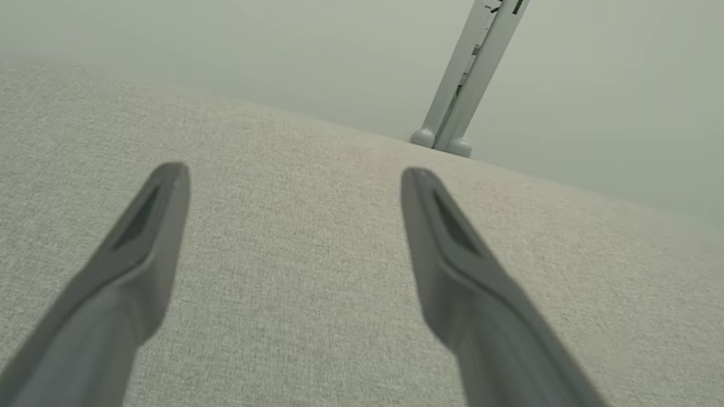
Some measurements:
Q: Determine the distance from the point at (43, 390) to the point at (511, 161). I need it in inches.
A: Approx. 39 inches
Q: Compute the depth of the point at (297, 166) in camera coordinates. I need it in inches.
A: Approx. 17 inches
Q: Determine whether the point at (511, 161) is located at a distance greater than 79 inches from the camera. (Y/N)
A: N
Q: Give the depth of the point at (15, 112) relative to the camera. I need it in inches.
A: Approx. 14 inches
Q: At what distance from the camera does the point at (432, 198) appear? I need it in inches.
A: Approx. 4 inches
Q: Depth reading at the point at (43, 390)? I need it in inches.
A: Approx. 2 inches
